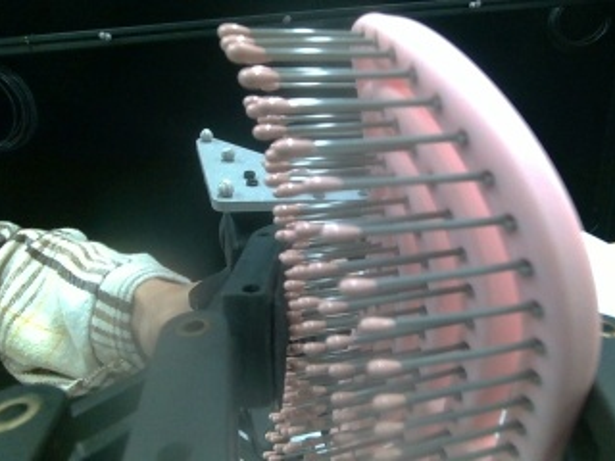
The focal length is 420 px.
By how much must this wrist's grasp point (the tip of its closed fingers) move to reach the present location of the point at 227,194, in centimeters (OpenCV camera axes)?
(-4.6, -2.0, 5.2)

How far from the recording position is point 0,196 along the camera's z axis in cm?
110.3

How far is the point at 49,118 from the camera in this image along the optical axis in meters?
1.07

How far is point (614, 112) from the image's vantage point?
1236mm

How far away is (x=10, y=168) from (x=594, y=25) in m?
1.72

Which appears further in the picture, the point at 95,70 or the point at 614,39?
the point at 614,39

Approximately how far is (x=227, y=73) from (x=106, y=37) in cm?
29.2

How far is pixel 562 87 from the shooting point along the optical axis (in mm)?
1314

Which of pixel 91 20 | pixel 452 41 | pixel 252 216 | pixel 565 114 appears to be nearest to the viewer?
pixel 252 216

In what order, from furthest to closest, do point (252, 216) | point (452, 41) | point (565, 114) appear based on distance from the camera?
point (565, 114), point (452, 41), point (252, 216)

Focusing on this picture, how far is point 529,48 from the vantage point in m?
1.26

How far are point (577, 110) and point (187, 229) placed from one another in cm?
131.0

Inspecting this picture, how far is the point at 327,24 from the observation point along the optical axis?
1130 millimetres

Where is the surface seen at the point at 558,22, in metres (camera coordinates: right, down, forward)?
(0.789, -0.656, 1.253)

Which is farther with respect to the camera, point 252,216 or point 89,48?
point 89,48

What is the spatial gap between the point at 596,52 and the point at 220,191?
154.4cm

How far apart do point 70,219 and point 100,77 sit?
389 mm

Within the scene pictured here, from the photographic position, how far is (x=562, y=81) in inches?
51.55

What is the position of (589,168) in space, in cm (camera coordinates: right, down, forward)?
(96.2, -21.4, 135.9)

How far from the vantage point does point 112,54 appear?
1.05m

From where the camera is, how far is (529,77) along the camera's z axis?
4.253 ft

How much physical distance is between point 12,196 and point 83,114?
0.28 meters

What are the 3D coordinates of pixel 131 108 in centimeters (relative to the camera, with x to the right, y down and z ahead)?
(-45.2, -31.6, 110.7)

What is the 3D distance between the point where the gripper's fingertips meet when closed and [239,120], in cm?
113.4

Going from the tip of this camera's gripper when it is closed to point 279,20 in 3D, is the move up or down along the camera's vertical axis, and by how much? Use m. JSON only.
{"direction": "up", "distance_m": 0.565}

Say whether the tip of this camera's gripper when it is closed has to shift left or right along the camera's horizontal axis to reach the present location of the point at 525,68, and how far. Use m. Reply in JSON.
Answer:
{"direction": "right", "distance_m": 0.682}
